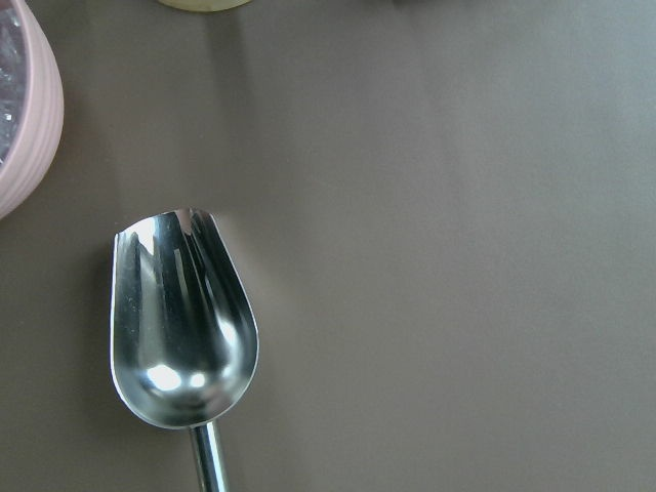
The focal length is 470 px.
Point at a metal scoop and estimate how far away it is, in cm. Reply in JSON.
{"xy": [186, 345], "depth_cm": 32.8}
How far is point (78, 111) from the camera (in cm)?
35.0
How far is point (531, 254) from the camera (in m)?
0.348
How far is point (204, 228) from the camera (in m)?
0.338
